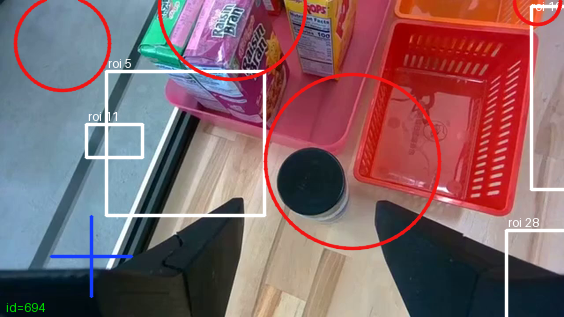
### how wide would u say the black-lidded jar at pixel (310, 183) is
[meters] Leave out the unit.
0.044

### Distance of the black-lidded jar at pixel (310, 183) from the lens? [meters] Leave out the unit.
0.182

